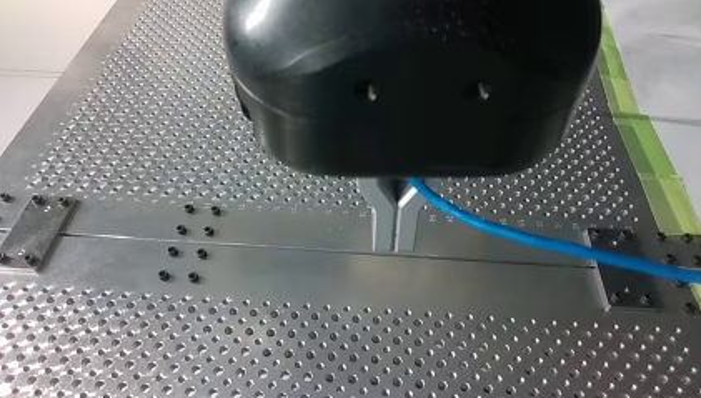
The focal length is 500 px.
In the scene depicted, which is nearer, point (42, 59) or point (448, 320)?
point (448, 320)

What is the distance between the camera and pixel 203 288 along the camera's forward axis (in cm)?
50.9

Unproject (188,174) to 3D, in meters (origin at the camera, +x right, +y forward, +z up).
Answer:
(-0.195, 0.617, 0.030)

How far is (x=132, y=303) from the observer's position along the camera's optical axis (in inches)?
19.63

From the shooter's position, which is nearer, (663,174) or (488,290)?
(488,290)

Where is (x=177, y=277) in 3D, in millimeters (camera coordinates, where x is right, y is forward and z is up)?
(-177, 518, -80)

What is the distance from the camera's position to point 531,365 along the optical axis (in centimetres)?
45.7

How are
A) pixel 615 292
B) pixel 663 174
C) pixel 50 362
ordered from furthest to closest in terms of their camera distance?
pixel 663 174
pixel 615 292
pixel 50 362

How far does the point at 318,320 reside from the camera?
19.13 inches

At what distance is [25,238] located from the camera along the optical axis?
0.54 meters

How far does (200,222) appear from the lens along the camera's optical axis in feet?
1.86

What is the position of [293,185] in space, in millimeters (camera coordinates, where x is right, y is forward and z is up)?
(-68, 606, 16)

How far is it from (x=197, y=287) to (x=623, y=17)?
2.743 feet

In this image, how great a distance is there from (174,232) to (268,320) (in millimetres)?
157

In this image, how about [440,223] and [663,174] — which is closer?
[440,223]

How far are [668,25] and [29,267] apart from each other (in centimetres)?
102.3

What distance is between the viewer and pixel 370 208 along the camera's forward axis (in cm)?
58.2

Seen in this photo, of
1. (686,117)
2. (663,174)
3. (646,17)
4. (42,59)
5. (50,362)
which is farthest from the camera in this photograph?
(646,17)

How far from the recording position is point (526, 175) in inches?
24.43

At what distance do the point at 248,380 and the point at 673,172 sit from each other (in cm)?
55.9

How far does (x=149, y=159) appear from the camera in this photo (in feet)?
2.08

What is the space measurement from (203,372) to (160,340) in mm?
55

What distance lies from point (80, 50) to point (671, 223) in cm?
84.5
